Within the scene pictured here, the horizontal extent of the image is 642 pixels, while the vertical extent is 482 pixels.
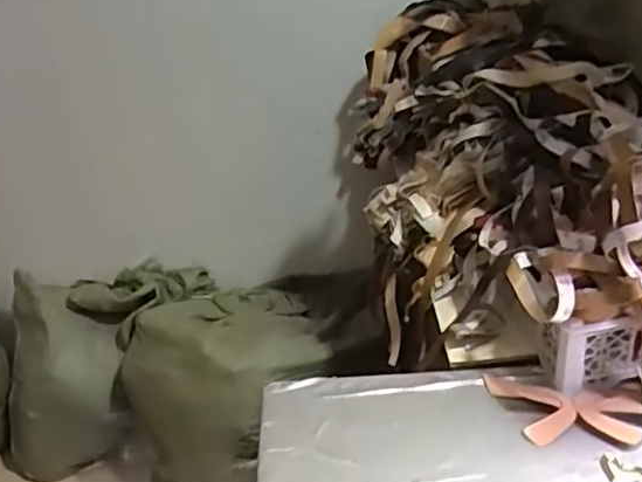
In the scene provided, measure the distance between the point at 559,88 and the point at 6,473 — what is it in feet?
5.560

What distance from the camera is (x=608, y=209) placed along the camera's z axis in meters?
0.893

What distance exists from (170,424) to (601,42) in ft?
4.105

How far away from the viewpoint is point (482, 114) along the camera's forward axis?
4.000 ft

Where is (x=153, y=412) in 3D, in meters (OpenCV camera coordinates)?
(-0.391, 0.400, 1.587)

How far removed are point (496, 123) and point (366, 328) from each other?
0.692 m

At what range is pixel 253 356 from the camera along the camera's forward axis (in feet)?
5.045

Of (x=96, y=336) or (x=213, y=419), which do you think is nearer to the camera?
(x=213, y=419)

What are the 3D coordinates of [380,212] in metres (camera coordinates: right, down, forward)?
(0.110, -0.053, 1.258)

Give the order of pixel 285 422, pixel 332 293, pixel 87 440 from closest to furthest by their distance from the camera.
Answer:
1. pixel 285 422
2. pixel 87 440
3. pixel 332 293

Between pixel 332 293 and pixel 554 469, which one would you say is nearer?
pixel 554 469

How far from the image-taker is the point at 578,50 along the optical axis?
1.290 metres

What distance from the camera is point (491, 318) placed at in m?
1.098

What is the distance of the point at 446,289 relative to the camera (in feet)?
3.921

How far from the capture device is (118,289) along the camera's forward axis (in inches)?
71.92

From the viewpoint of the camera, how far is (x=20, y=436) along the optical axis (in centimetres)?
173.6

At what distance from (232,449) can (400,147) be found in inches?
31.11

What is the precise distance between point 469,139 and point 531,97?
12.5 centimetres

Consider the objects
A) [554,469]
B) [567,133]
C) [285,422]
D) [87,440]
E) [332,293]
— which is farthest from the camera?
[332,293]

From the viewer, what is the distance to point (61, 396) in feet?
5.573

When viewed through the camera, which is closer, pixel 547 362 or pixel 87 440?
pixel 547 362

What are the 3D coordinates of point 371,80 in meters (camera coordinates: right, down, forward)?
(0.114, -0.364, 1.552)

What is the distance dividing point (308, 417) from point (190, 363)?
66.6cm
